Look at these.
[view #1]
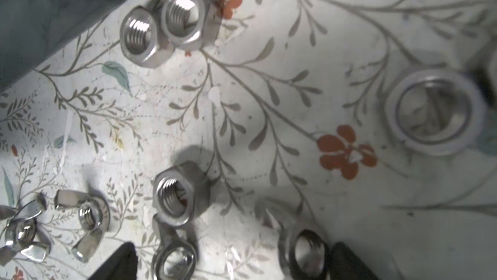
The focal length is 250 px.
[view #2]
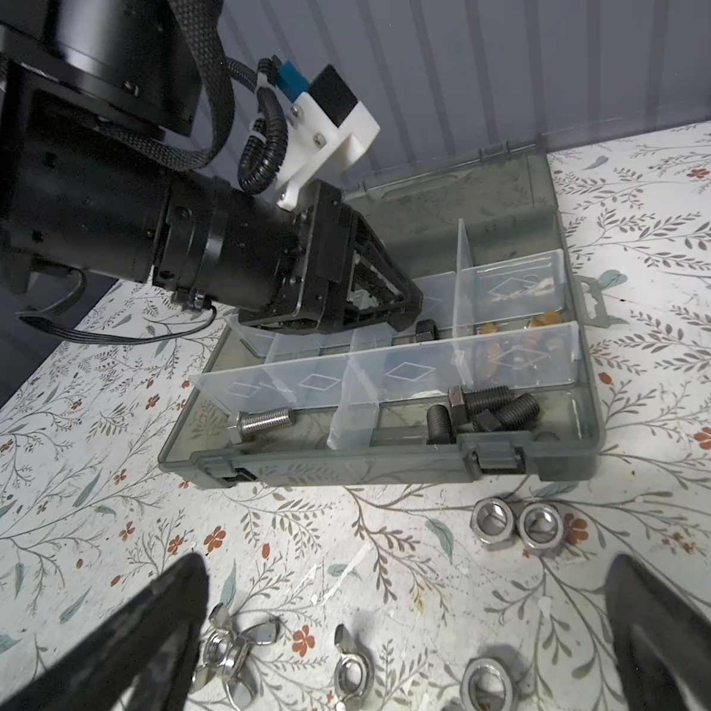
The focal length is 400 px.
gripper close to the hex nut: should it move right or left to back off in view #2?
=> Left
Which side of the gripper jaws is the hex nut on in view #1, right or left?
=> Left
